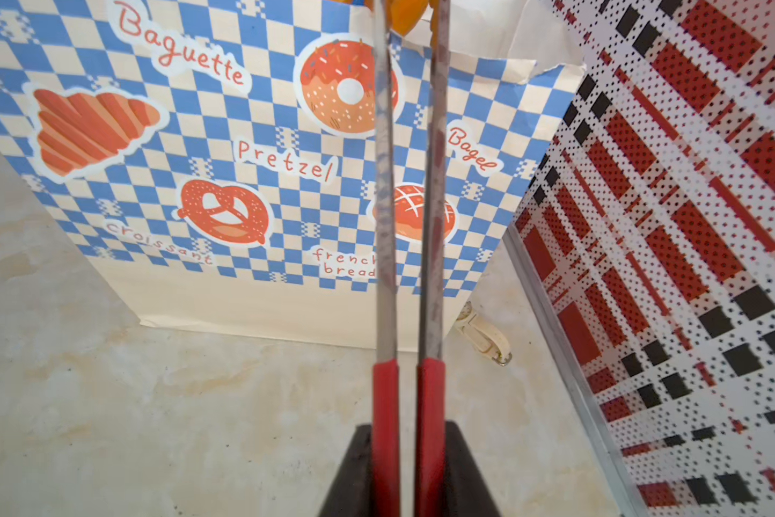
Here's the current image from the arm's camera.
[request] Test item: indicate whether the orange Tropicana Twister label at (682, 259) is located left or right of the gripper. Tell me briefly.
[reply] There isn't an orange Tropicana Twister label in this view.
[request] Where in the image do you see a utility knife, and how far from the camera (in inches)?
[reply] I can't tell, because I don't see any utility knife.
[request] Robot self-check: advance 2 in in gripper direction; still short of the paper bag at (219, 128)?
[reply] Yes
